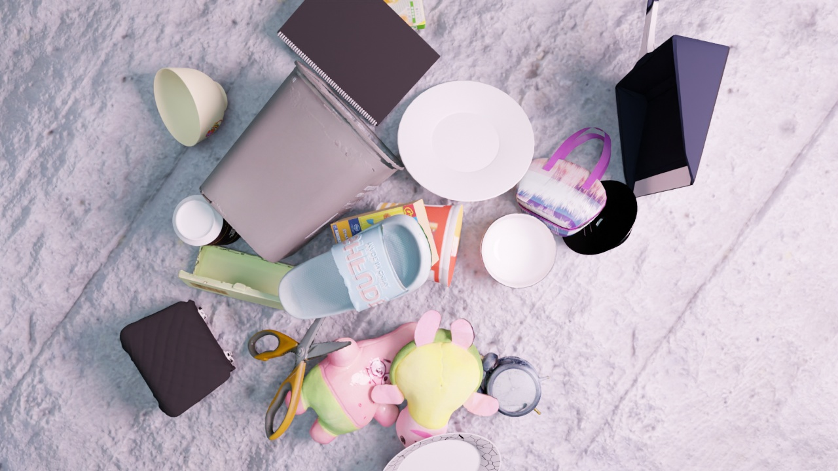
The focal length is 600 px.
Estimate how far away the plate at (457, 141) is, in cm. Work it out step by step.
Edge pixels: (397, 141), (534, 141)
Real size ≈ 21.1 cm
Apparent size = 534 - 397 = 137 px
Distance = focal length * real size / apparent size = 600 * 21.1 / 137 = 92.4 cm
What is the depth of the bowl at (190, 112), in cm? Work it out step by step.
Edge pixels: (189, 68), (189, 146)
Real size ≈ 12.0 cm
Apparent size = 146 - 68 = 78 px
Distance = focal length * real size / apparent size = 600 * 12.0 / 78 = 92.3 cm
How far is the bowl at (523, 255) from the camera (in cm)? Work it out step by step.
Edge pixels: (480, 250), (556, 250)
Real size ≈ 11.7 cm
Apparent size = 556 - 480 = 76 px
Distance = focal length * real size / apparent size = 600 * 11.7 / 76 = 92.4 cm
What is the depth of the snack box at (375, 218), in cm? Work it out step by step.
Edge pixels: (331, 232), (431, 232)
Real size ≈ 13.8 cm
Apparent size = 431 - 331 = 100 px
Distance = focal length * real size / apparent size = 600 * 13.8 / 100 = 82.8 cm
